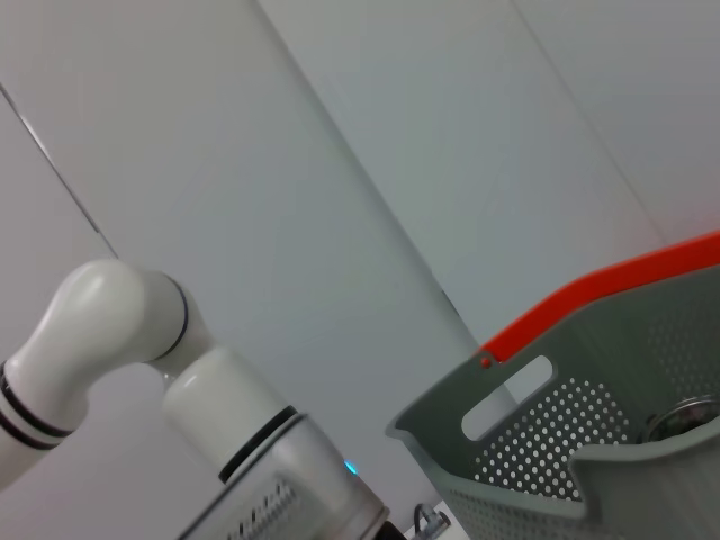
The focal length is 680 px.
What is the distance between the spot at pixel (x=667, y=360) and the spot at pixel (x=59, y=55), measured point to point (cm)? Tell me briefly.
I'd say 76.3 centimetres.
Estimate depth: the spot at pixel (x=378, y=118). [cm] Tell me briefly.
Approximately 89.6 centimetres.
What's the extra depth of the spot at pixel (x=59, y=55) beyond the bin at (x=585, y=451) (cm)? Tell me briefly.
It's 53.2 centimetres farther away.
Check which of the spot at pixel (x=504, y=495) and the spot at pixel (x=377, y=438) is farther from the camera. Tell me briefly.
The spot at pixel (x=377, y=438) is the more distant one.
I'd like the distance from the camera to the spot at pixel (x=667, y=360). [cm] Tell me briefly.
Roughly 59.5 centimetres.
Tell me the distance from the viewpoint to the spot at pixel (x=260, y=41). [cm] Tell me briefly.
I'd say 92.4 centimetres.
